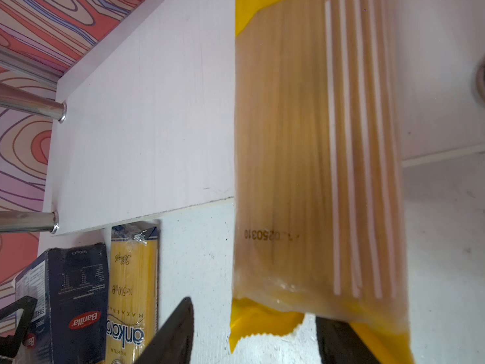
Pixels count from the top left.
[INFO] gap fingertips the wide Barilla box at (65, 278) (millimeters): 339
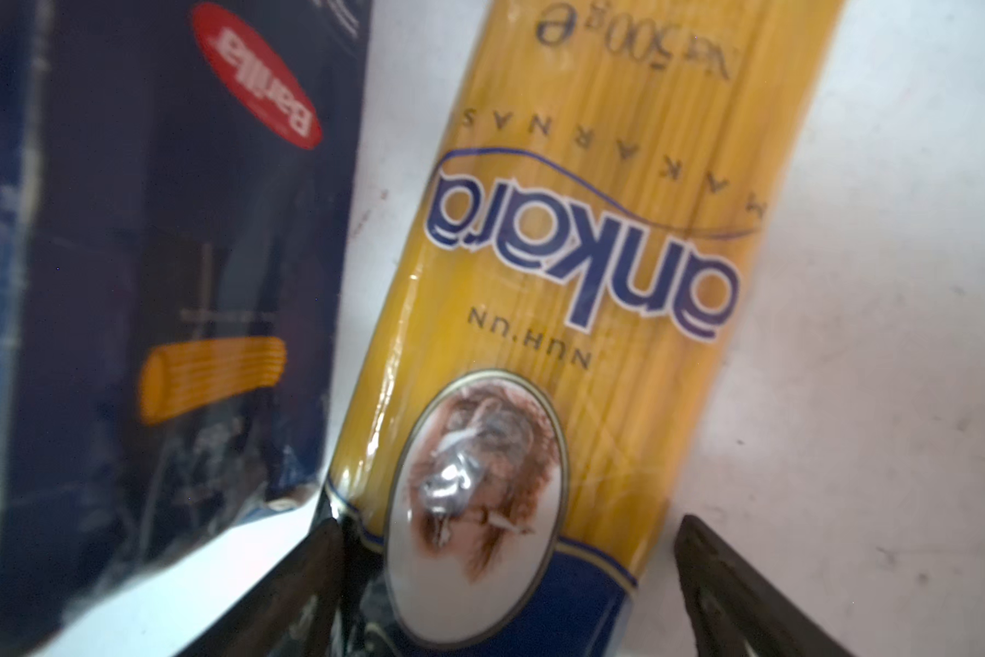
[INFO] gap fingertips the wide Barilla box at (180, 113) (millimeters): 110
